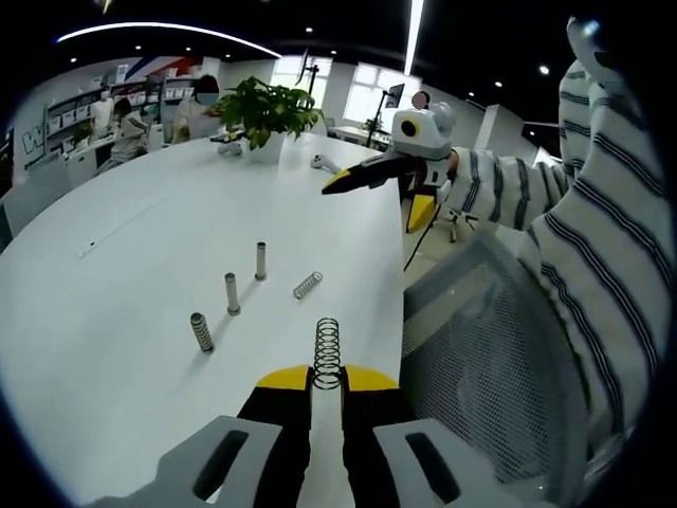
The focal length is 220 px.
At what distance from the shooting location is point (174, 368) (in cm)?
17.3

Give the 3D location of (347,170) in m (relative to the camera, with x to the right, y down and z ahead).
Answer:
(0.021, -0.131, 0.298)

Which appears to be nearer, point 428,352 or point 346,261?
point 428,352

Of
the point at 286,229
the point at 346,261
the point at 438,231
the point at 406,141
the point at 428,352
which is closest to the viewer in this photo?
the point at 406,141

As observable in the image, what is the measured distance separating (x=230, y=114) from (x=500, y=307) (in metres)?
0.904

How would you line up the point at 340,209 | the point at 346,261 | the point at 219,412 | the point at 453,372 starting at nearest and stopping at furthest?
1. the point at 219,412
2. the point at 453,372
3. the point at 346,261
4. the point at 340,209

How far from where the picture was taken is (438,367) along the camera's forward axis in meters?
0.253

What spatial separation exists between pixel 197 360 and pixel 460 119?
5805 mm

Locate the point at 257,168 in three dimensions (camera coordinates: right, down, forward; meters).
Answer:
(-0.257, -0.322, 0.683)

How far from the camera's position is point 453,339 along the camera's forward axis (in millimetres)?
261

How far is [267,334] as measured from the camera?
24.3 cm

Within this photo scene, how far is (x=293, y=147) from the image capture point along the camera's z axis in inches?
42.73

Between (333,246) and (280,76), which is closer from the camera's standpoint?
(333,246)

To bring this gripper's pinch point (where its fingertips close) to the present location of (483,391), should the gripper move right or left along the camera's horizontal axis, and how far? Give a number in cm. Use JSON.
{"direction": "right", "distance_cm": 16.2}

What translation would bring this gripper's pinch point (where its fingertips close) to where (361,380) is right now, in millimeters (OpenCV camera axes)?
(9, -8, -29)

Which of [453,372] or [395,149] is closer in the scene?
[453,372]

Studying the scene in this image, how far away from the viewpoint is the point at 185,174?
1.841 ft

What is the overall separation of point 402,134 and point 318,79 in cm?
589.1

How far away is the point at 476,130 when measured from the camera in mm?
3687

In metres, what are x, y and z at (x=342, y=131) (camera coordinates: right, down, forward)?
(0.144, -2.048, 3.047)

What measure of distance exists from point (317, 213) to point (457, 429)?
0.483m

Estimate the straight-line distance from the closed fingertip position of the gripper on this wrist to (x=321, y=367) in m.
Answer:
0.011

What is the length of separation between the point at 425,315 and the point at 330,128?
353.1 centimetres

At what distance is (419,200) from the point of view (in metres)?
0.214

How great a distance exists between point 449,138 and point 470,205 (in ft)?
0.352

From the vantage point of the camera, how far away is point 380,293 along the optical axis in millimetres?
342

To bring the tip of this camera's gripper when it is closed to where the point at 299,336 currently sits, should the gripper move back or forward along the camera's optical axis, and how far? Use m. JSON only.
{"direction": "forward", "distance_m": 0.137}
